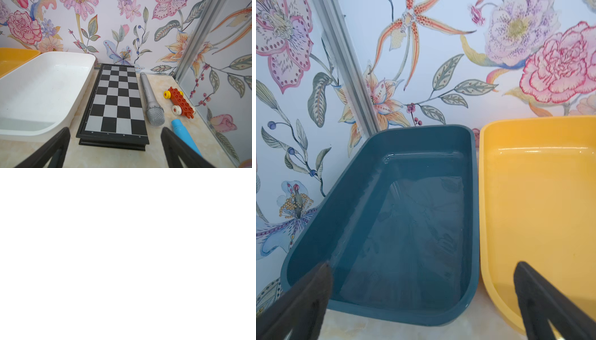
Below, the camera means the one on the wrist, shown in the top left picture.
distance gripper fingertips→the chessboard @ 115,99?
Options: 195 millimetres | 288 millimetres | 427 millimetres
195 millimetres
